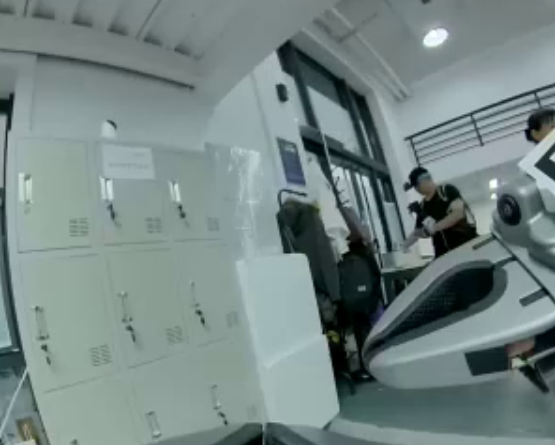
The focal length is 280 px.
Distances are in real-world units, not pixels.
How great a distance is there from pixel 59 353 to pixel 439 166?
6.94 m

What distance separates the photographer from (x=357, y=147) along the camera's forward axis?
507.6cm

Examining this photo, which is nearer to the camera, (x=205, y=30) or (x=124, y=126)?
(x=124, y=126)

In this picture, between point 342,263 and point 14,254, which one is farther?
point 342,263

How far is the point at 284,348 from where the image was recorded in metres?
1.34

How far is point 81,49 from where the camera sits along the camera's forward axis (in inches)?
57.44

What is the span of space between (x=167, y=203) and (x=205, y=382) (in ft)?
2.55

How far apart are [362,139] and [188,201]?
469.3 centimetres

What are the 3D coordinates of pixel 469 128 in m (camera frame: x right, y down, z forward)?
(4.080, -2.160, 5.560)

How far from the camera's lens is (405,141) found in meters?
6.37

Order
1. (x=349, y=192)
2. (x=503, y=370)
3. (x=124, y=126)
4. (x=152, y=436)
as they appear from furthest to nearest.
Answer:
1. (x=349, y=192)
2. (x=124, y=126)
3. (x=152, y=436)
4. (x=503, y=370)

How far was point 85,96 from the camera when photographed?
1513mm

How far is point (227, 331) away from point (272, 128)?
2076 mm

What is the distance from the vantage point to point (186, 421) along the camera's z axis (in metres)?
0.91

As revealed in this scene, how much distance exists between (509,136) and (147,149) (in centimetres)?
676.7

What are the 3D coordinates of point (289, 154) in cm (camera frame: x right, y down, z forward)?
(11.8, -65.4, 278.1)

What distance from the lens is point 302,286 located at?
1573mm

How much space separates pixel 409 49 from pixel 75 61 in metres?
6.19

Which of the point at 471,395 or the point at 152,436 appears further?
the point at 471,395

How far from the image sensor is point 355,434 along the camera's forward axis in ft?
4.27

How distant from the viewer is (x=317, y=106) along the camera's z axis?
4.40 metres

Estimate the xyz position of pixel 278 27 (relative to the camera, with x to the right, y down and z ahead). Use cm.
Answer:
(1.5, -128.8, 176.4)

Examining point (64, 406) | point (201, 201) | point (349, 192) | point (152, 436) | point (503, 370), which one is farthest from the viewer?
point (349, 192)
